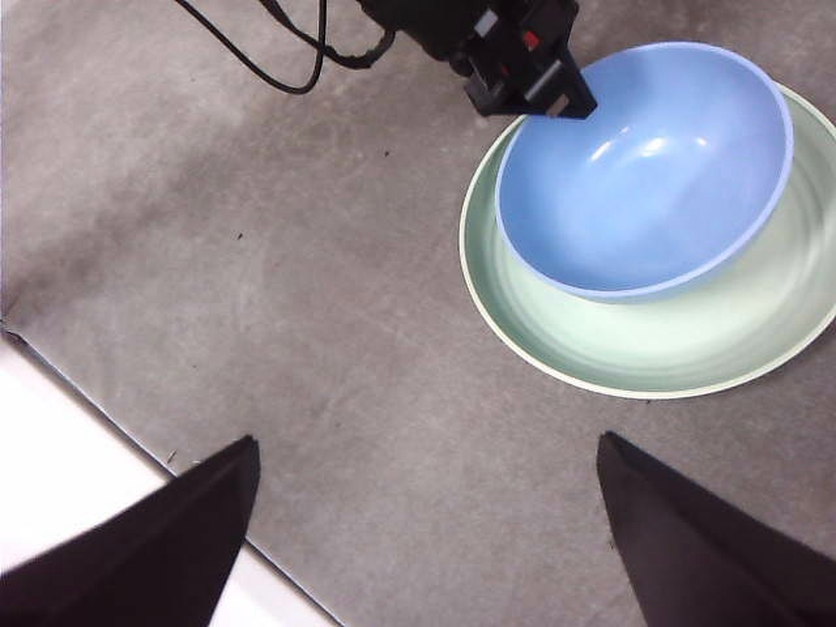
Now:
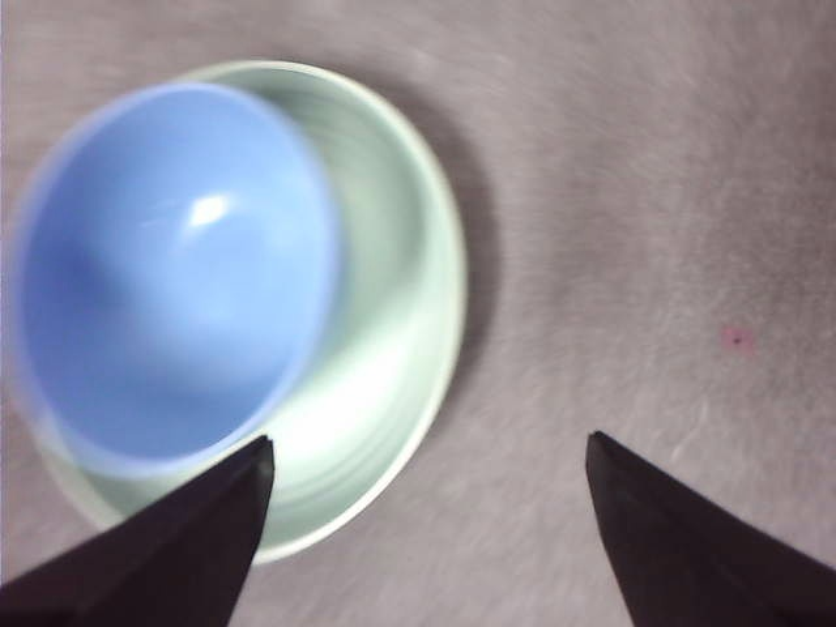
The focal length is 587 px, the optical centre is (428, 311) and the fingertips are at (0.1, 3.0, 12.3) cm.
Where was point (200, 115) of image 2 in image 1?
[711, 76]
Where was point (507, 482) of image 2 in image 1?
[809, 440]
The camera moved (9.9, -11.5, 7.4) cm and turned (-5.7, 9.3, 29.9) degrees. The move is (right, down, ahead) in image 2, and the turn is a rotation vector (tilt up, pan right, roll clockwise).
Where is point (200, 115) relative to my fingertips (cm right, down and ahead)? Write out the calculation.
Match in image 1: (711, 76)
Lens distortion: small
Corrected for the turn = (711, 76) rotated by (5.7, -9.3, -29.9) degrees = (450, -69)
Disparity in x = 450 - 200 = 250 px
Pixels from centre = 450 - 428 = 22 px
Depth = (focal length * move right - pixels from centre * move ahead) / disparity = (587 * 9.9 - 22 * 7.4) / 250 = (5811.3 - 162.8) / 250 = 5648.5 / 250 = 22.6 cm
Right of the camera = (x - centre x) * depth / focal length = (200 - 428) * 22.6 / 587 = -8.8 cm
Down from the camera = (y - centre y) * depth / focal length = (115 - 311) * 22.6 / 587 = -7.5 cm
Offset = (right, down, depth) - fingertips = (-8.8, -7.5, 22.6) - (0.1, 3.0, 12.3) = (-8.9, -10.5, 10.3) cm
If I closed now, would that point be between the fingertips? no
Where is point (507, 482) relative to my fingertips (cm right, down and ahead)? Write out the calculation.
Match in image 1: (809, 440)
Lens distortion: small
Corrected for the turn = (809, 440) rotated by (5.7, -9.3, -29.9) degrees = (686, 209)
Disparity in y = 209 - 482 = -273 px
Pixels from centre = 209 - 311 = -102 px
Depth = (focal length * move down - pixels from centre * move ahead) / disparity = (587 * (-11.5) - (-102) * 7.4) / (-273) = (-6750.5 - (-754.8)) / (-273) = -5995.7 / (-273) = 22.0 cm
Right of the camera = (x - centre x) * depth / focal length = (507 - 428) * 22.0 / 587 = 3.0 cm
Down from the camera = (y - centre y) * depth / focal length = (482 - 311) * 22.0 / 587 = 6.4 cm
Offset = (right, down, depth) - fingertips = (3.0, 6.4, 22.0) - (0.1, 3.0, 12.3) = (2.9, 3.4, 9.7) cm
If I closed now, would that point be between the fingertips? no
